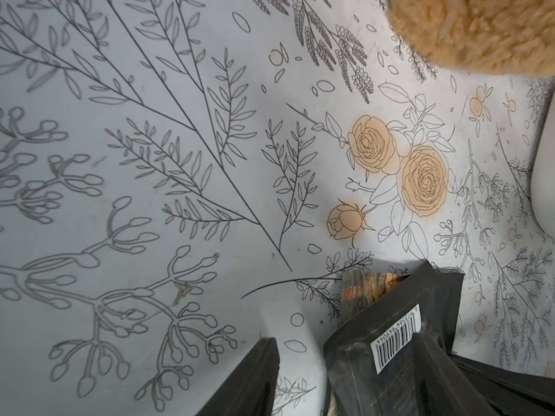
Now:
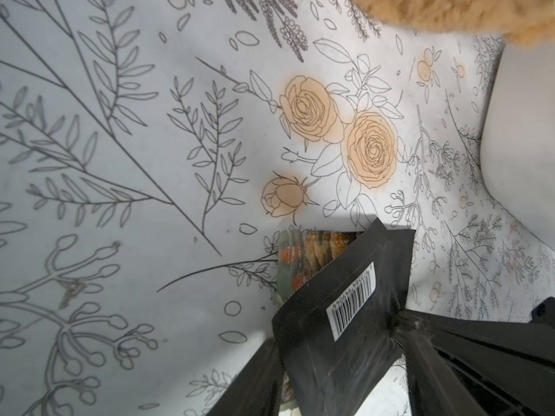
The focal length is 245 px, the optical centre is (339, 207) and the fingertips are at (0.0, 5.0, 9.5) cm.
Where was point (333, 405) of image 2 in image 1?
out of view
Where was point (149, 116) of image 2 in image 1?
[248, 151]
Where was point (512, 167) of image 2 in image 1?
out of view
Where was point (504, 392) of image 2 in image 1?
out of view
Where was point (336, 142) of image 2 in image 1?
[393, 174]
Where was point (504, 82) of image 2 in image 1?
out of view
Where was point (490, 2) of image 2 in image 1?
[551, 53]
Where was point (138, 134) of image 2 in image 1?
[239, 166]
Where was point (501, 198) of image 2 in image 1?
[553, 232]
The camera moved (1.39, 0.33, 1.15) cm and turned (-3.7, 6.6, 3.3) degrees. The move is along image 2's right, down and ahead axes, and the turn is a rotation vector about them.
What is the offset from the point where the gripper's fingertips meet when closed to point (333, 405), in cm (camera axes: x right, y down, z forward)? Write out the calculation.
In image 1: out of view, so can't triangulate
Depth ≈ 11.3 cm
Right of the camera ≈ -0.3 cm
Down from the camera ≈ 8.5 cm
Offset = (right, down, depth) − fingertips = (-0.3, 8.5, 11.3) − (0.0, 5.0, 9.5) = (-0.3, 3.5, 1.8) cm
Between the fingers? no
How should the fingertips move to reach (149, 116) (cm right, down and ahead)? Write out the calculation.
In image 1: (248, 151)
Lens distortion: small
With the camera's turn undone = (248, 151) rotated by (3.7, -6.6, -3.3) degrees = (209, 137)
Parallax in x = 209 − 149 = 60 px
Pixels from centre = 209 − 339 = -130 px
Depth = (focal length × move right − pixels from centre × move ahead) ÷ parallax = (245 × 1.39 − (-130) × 1.15) ÷ 60 = (340.55 − (-149.5)) ÷ 60 = 490.05 ÷ 60 = 8.2 cm
Right of the camera = (x − centre x) × depth ÷ focal length = (149 − 339) × 8.2 ÷ 245 = -6.4 cm
Down from the camera = (y − centre y) × depth ÷ focal length = (116 − 207) × 8.2 ÷ 245 = -3.0 cm
Offset = (right, down, depth) − fingertips = (-6.4, -3.0, 8.2) − (0.0, 5.0, 9.5) = (-6.4, -8.0, -1.3) cm
Between the fingers? no
